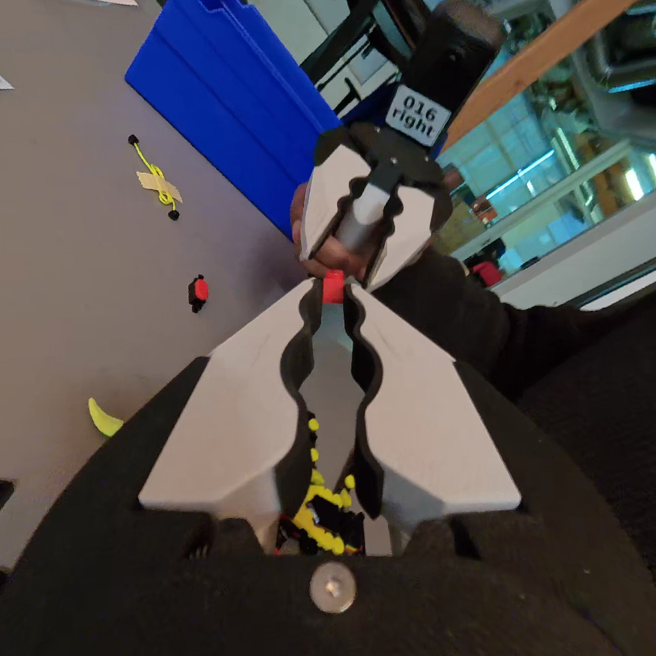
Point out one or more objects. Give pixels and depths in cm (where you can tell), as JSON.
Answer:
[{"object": "blue bin", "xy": [227, 82], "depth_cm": 32.8}, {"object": "model", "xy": [322, 511], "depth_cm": 20.6}, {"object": "taped yellow string", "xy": [158, 182]}]

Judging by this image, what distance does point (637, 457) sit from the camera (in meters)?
0.277

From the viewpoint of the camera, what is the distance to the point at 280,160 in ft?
1.221

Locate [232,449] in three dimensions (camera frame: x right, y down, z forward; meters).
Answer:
(-0.018, 0.023, 0.074)

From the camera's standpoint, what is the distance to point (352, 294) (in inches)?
4.84

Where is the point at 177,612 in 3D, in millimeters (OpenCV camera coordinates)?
(-18, 35, 49)

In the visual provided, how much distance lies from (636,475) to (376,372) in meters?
0.285

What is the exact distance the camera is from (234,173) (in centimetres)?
38.5

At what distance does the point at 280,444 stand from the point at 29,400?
126 millimetres

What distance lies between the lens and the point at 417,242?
20.5cm

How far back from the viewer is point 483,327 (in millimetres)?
431

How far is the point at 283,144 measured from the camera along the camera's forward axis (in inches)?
14.24

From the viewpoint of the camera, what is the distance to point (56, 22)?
0.300m
